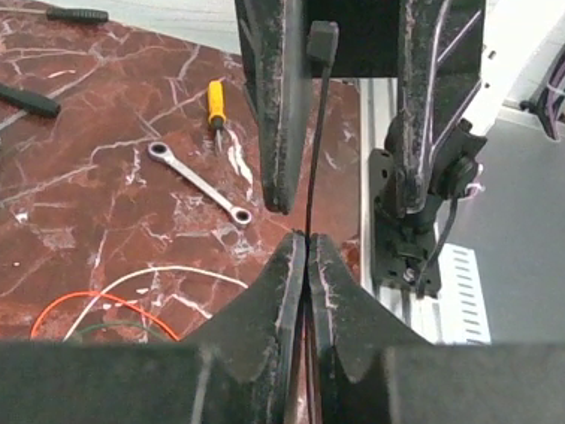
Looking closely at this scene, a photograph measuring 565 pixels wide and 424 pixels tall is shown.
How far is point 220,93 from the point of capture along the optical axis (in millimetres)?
683

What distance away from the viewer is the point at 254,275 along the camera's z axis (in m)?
0.536

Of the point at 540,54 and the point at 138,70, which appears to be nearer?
the point at 138,70

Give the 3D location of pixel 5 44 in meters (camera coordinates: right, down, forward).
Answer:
(-0.320, -0.194, 0.674)

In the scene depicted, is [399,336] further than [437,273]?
No

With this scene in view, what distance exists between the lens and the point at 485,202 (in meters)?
0.687

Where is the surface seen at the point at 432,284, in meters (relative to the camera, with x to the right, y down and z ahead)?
(0.148, 0.071, 0.575)

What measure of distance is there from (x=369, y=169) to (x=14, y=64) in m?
0.416

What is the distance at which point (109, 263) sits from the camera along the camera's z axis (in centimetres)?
51.0

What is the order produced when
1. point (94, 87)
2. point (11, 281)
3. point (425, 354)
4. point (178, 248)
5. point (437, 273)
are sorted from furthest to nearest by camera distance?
1. point (94, 87)
2. point (437, 273)
3. point (178, 248)
4. point (11, 281)
5. point (425, 354)

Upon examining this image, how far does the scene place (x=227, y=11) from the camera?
0.801m

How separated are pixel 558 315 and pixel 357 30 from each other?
51.4cm

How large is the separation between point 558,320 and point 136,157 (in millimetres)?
460

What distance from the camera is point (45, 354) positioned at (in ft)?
0.120

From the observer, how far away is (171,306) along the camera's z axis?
0.494 m

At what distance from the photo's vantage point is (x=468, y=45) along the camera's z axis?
17.2cm

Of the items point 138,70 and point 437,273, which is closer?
point 437,273

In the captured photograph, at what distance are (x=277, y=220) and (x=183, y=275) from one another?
0.384ft

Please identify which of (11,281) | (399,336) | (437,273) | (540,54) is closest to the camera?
(399,336)

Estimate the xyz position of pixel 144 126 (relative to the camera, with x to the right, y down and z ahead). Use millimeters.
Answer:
(-149, -93, 635)

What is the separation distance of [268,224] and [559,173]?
1.426 feet

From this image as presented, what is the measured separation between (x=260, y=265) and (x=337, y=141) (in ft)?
0.717

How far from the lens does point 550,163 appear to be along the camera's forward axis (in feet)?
2.554
